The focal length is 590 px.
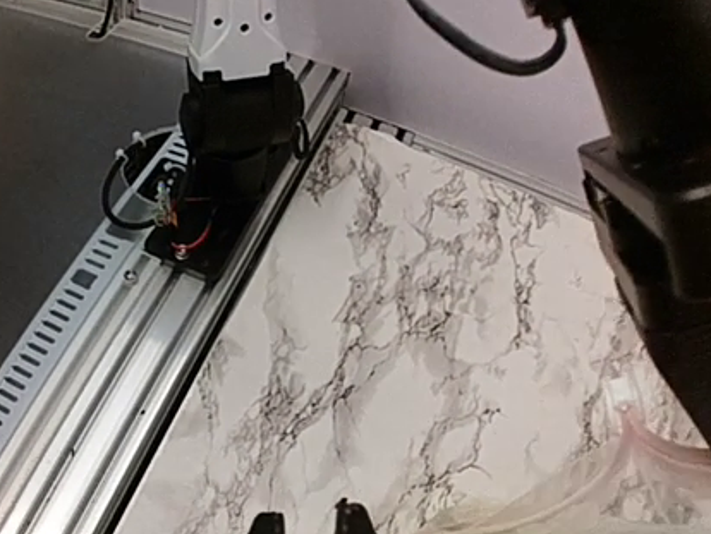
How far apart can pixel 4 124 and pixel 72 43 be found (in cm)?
15.0

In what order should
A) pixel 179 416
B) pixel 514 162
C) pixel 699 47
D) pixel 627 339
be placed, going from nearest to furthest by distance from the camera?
pixel 699 47 → pixel 179 416 → pixel 627 339 → pixel 514 162

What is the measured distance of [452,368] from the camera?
0.472m

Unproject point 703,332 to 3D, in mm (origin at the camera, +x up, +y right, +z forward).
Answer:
(-11, 57, 85)

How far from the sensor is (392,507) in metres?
0.398

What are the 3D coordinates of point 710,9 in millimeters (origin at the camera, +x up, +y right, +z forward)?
(37, 55, 73)

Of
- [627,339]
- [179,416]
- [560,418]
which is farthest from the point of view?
[627,339]

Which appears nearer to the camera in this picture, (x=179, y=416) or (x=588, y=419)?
(x=179, y=416)

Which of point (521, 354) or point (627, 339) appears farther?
point (627, 339)

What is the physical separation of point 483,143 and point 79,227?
1.446 feet

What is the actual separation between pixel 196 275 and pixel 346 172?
187mm

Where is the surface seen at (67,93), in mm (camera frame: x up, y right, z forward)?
(184, -304, 560)

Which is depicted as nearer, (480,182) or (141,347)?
(141,347)

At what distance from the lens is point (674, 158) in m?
0.081

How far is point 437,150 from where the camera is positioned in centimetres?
64.5

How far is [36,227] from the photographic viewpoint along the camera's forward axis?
1.516ft

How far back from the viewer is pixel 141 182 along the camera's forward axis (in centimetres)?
51.6

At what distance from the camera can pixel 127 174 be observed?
51.4 cm

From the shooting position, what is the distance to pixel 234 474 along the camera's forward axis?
388mm

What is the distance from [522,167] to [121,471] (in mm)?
523

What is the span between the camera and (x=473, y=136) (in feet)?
2.162

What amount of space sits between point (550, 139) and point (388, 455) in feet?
1.295

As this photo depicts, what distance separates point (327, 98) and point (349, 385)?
325 millimetres
